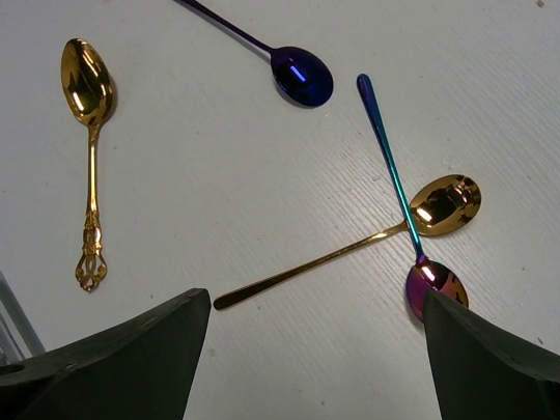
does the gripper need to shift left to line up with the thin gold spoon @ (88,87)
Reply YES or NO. YES.
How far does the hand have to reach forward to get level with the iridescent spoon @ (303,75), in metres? Around 0.230 m.
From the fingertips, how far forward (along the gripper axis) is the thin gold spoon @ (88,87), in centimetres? Around 23.0 cm.
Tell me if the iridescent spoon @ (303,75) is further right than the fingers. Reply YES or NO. NO.
